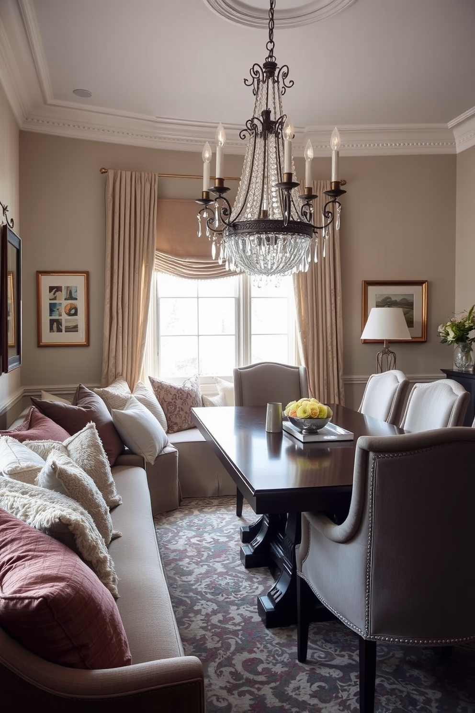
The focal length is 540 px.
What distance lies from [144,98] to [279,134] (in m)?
1.79

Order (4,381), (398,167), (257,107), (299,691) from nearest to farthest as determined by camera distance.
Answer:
(299,691)
(257,107)
(4,381)
(398,167)

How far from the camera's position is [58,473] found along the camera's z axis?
1757mm

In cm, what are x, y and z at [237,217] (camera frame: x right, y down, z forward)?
(0, -73, 284)

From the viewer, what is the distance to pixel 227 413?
349 cm

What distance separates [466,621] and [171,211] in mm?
3925

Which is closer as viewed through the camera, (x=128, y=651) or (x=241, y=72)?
(x=128, y=651)

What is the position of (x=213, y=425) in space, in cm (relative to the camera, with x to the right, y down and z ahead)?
(-14, 39, 308)

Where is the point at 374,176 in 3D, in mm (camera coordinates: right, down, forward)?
(1274, -1674, 5012)

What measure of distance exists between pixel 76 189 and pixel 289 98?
6.17ft

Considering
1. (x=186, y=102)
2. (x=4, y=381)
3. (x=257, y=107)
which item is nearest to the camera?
(x=257, y=107)

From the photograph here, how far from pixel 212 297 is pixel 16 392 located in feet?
6.20

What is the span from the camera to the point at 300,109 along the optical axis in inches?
172

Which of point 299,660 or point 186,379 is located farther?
point 186,379

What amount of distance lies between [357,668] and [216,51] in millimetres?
3489

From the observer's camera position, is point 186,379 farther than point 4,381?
Yes

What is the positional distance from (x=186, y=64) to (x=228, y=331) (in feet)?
7.35

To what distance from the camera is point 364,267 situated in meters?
5.05

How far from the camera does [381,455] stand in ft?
5.12

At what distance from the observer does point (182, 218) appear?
188 inches

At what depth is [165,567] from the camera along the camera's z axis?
9.77 ft

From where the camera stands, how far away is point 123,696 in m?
1.08

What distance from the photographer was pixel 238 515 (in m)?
3.78
